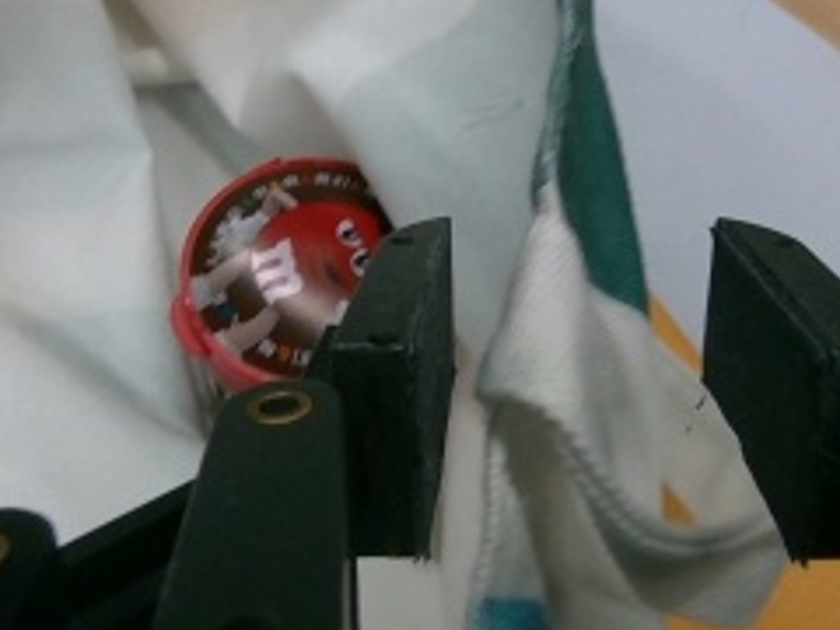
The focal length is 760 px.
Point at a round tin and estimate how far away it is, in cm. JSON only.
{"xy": [288, 232], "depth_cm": 18.2}
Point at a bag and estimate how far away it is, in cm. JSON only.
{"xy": [117, 1], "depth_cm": 25.0}
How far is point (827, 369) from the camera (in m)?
0.07
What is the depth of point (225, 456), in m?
0.06
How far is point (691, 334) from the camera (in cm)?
28.6
